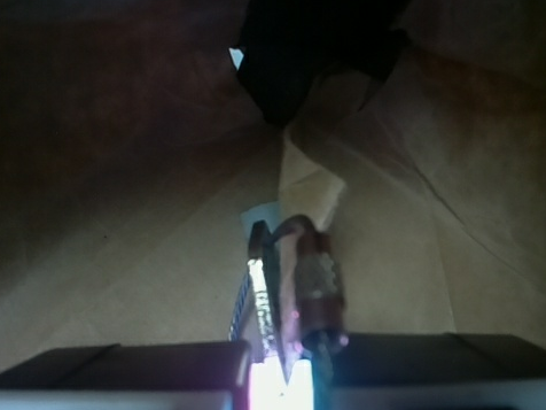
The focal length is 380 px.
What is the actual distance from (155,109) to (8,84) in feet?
0.097

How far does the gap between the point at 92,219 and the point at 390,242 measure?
0.064 meters

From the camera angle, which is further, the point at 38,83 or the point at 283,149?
the point at 283,149

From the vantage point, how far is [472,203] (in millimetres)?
83

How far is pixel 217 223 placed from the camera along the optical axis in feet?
0.271

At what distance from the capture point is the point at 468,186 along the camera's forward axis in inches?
3.26

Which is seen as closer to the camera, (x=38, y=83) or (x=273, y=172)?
(x=38, y=83)

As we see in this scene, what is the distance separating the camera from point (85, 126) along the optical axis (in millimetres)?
77

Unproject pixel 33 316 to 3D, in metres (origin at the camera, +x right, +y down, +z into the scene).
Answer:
(-0.046, 0.021, 0.069)

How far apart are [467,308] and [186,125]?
0.074m

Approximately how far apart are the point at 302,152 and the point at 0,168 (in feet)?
0.205

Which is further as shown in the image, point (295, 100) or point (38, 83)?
point (295, 100)

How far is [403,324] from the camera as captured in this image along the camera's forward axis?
0.242 ft

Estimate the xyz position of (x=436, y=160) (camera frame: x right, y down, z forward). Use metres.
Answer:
(0.036, -0.010, 0.083)

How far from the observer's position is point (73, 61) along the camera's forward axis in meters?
0.068

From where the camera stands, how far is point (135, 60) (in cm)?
7.7

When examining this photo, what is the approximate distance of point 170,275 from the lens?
0.076 m
